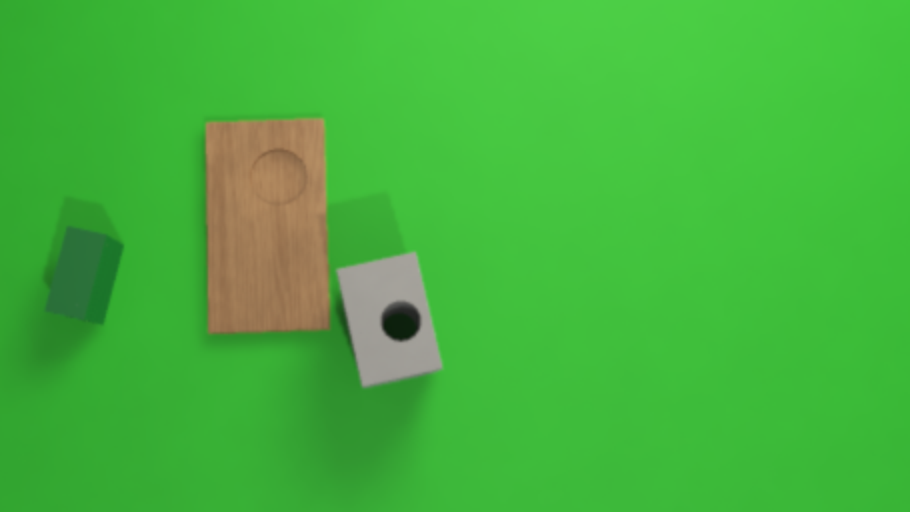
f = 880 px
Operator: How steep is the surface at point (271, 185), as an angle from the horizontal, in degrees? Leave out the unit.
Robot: 0
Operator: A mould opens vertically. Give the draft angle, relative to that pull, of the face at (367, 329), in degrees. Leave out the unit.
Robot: 90
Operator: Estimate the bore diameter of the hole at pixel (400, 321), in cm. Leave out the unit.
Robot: 2.6
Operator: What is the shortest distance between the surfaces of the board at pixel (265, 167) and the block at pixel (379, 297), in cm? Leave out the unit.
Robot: 1.0
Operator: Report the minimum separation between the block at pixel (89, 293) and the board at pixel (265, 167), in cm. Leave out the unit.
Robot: 6.2
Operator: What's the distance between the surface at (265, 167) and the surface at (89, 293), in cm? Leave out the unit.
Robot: 15.1
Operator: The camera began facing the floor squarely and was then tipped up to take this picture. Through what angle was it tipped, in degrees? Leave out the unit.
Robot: 10
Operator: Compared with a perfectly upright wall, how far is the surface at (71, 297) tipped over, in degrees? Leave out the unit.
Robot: 90
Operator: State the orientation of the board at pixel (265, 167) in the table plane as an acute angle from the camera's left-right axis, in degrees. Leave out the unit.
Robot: 87
